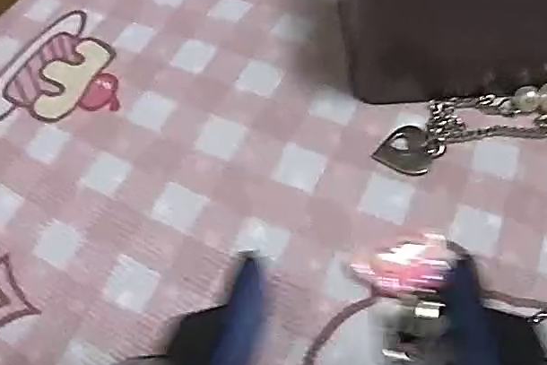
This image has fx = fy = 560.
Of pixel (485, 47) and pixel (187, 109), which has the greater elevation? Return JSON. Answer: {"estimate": "pixel (485, 47)"}
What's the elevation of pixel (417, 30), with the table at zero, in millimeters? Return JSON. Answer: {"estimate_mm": 27}
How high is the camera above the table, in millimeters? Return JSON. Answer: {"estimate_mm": 122}
